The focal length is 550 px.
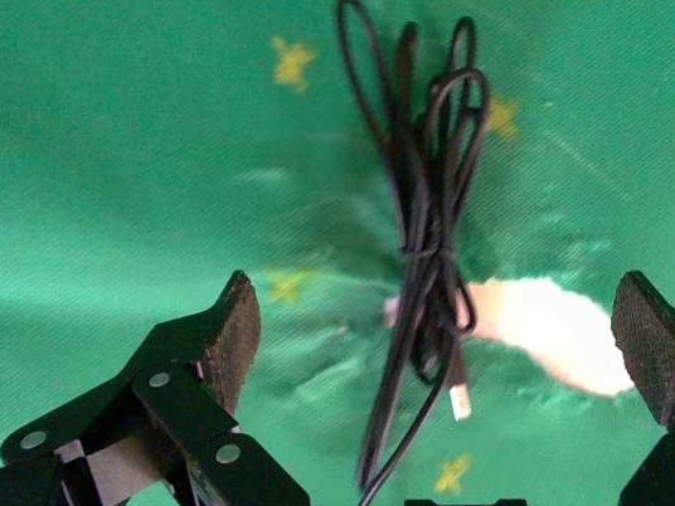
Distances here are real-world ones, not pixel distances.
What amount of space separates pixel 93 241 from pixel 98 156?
27 mm

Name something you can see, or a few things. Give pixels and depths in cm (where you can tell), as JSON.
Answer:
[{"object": "thin black tied wire", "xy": [426, 234]}, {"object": "pale tabletop", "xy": [553, 329], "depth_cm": 18.5}]

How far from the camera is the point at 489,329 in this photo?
185 millimetres

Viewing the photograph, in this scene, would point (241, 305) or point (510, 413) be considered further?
point (510, 413)

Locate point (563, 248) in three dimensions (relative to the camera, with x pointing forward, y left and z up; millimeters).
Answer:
(181, -77, 1)

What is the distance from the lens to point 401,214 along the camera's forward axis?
17.6 cm

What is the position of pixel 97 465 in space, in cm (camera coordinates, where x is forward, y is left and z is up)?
(9.6, 3.9, -3.5)

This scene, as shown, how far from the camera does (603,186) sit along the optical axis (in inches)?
6.99

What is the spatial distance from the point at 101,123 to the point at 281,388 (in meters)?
0.102

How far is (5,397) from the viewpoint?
0.628 ft

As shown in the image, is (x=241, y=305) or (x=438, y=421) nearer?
(x=241, y=305)

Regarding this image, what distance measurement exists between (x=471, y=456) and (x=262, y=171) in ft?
0.403

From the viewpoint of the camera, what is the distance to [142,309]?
7.34 inches

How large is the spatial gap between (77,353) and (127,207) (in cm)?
5.1

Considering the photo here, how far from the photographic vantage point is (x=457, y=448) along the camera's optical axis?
19.2 centimetres

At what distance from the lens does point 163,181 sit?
0.591 feet

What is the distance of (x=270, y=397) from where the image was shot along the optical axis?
19.0 cm
